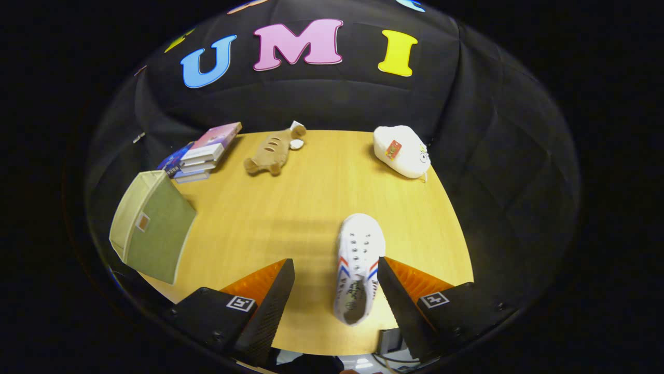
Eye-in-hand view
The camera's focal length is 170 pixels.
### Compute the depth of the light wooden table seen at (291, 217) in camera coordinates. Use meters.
That's 0.362 m.

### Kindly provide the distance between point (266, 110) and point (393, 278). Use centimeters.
Approximately 80.8 cm.

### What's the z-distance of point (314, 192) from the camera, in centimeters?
41.6 cm from the camera.

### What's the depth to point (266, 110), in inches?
It's roughly 24.9 in from the lens.

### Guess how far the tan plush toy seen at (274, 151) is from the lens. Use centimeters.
Looks like 46.0 cm.

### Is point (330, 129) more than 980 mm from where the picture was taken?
No.

